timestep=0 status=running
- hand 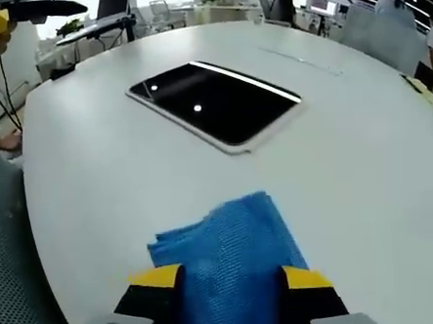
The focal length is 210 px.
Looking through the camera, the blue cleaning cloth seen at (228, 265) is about 4.0 inches away.
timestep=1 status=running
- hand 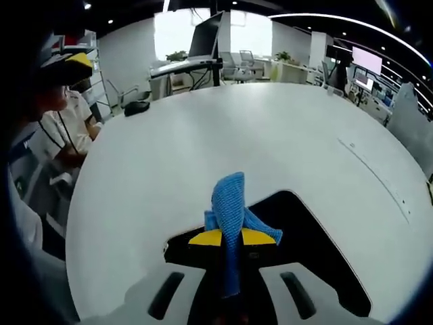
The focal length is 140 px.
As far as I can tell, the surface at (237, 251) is 3.4 inches from the camera.
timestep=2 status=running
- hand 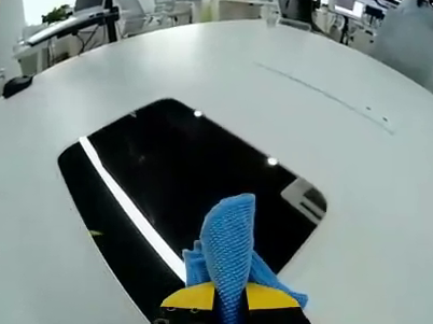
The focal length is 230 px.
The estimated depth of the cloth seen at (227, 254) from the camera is 4.0 inches.
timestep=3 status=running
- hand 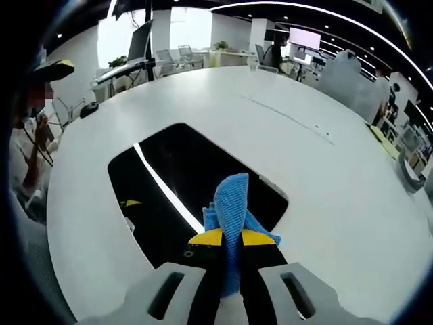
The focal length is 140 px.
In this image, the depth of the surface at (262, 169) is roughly 7.5 inches.
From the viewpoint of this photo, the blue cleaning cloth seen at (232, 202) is 4.4 inches away.
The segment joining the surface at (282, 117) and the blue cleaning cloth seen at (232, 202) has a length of 10.7 inches.
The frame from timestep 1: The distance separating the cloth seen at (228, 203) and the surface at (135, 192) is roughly 5.4 inches.
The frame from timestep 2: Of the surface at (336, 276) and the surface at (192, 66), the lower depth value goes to the surface at (336, 276).
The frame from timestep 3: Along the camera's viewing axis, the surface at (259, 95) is 15.7 inches out.
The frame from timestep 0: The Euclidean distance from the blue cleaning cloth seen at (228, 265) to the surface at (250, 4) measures 194.6 inches.
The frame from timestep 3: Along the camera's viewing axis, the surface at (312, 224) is 5.4 inches out.
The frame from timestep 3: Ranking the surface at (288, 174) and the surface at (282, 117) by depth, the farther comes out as the surface at (282, 117).
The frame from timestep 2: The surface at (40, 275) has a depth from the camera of 4.6 inches.
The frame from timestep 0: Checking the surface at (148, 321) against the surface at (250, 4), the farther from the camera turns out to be the surface at (250, 4).
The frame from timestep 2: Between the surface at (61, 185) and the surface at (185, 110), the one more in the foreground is the surface at (61, 185).
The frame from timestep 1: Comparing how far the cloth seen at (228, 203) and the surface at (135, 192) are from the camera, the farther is the surface at (135, 192).
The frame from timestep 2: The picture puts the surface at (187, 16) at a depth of 146.8 inches.
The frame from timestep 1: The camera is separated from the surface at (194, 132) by 10.3 inches.
